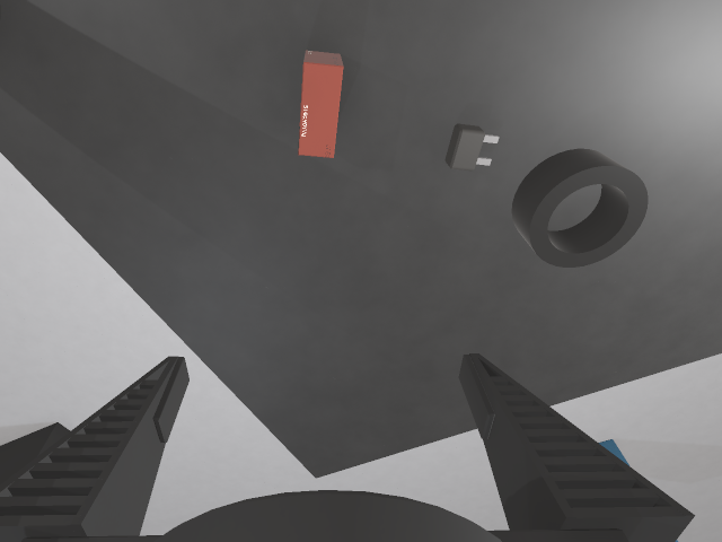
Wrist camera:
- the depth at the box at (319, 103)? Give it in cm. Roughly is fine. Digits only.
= 34
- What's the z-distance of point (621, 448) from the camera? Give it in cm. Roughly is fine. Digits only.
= 238
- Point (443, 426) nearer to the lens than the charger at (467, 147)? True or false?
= false
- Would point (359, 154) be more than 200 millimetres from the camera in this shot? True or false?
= true
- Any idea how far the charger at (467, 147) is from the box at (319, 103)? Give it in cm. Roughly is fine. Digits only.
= 15
